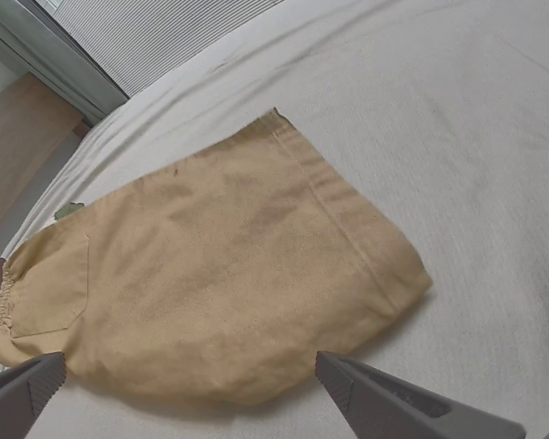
Q1. How much farther from the viewer is the spot at 25,100 than the spot at 250,415?
A. 16.6 centimeters
B. 70.3 centimeters
C. 34.1 centimeters
A1. B. 70.3 centimeters

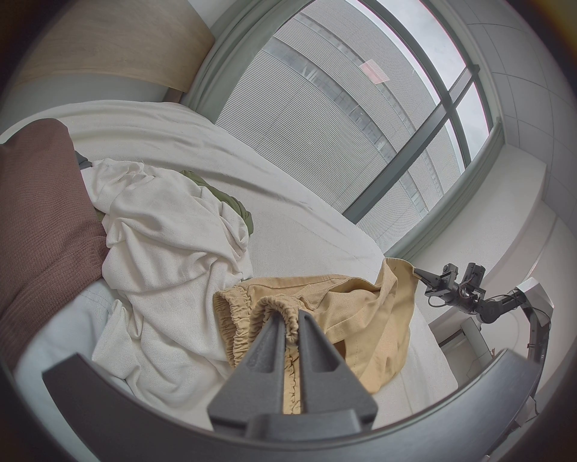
Q2. How much farther from the viewer is the spot at 386,204 than the spot at 309,255?
A. 516.8 centimeters
B. 165.7 centimeters
C. 292.7 centimeters
D. 93.9 centimeters
A2. D. 93.9 centimeters

